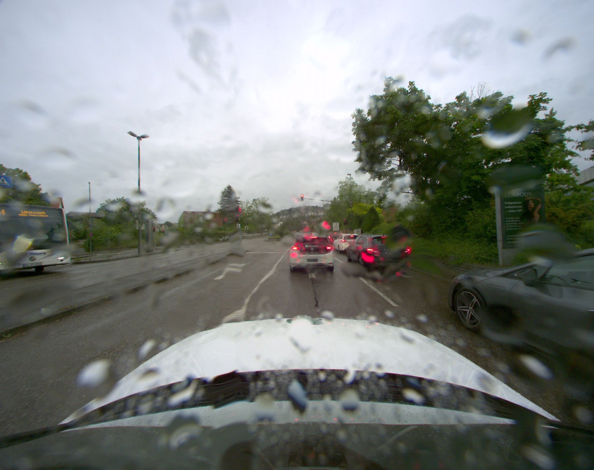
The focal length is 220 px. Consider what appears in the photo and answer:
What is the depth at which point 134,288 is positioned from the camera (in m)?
5.98

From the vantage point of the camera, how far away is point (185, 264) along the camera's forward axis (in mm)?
10422

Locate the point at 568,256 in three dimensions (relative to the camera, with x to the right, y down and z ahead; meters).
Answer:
(2.83, 0.24, 2.35)

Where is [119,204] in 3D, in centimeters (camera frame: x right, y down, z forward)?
(-5509, -881, 6726)

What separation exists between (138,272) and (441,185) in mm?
16585

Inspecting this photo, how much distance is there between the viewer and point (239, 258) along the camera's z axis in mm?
13608

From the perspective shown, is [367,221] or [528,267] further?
[367,221]

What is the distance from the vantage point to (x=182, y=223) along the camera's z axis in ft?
251

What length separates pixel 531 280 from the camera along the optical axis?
2590mm

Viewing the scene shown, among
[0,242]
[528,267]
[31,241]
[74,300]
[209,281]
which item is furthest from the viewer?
[31,241]

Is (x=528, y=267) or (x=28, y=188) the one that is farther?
(x=28, y=188)

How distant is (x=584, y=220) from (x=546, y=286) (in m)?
8.71

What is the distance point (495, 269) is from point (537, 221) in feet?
21.3

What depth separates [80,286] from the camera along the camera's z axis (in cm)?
684

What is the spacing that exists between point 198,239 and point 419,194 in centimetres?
3988

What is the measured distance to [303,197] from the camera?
31.9 metres

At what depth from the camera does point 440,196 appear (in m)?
10.8

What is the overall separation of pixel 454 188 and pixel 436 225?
1.92 meters

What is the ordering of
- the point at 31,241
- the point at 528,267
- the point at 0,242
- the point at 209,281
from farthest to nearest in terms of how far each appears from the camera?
1. the point at 31,241
2. the point at 0,242
3. the point at 209,281
4. the point at 528,267

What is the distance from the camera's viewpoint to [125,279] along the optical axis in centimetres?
705

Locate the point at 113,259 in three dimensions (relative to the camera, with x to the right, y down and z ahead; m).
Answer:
(-12.73, 1.70, 15.06)

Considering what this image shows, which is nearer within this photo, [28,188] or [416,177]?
[416,177]

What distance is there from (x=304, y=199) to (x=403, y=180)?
17060 millimetres
